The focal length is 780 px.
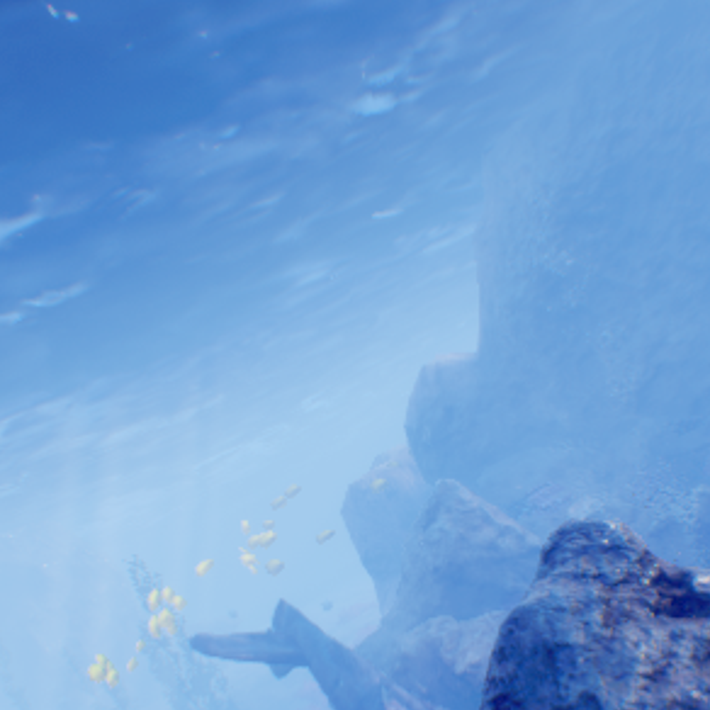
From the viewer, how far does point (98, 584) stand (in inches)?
1820

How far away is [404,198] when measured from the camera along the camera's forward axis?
76.3 feet

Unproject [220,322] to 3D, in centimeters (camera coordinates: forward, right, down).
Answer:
(2608, -429, -80)

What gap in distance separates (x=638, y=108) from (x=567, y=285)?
4.34 metres

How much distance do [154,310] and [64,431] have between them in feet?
33.5

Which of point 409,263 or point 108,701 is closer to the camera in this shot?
point 409,263

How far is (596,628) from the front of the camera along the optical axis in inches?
184

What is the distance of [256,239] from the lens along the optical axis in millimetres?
20971

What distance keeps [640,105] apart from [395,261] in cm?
1095

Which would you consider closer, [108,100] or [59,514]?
[108,100]

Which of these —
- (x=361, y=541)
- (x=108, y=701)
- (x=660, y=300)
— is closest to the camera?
(x=660, y=300)

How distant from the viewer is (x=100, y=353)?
77.3 ft

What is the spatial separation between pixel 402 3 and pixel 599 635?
12.2 m

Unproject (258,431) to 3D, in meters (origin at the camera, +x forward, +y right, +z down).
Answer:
(53.39, -6.45, 5.59)

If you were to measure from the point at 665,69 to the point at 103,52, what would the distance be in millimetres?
13256

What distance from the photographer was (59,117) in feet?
42.2

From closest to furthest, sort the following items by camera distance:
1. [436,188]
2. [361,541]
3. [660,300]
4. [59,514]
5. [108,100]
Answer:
[108,100] → [660,300] → [436,188] → [361,541] → [59,514]

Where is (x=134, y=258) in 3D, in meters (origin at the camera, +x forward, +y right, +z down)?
(18.66, -4.92, -1.94)

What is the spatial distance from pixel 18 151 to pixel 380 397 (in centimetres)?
5555

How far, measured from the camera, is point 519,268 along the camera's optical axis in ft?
70.5

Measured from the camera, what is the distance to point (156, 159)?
1521 centimetres

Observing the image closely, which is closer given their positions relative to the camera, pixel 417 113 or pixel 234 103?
pixel 234 103

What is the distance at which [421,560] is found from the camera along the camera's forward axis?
712 inches
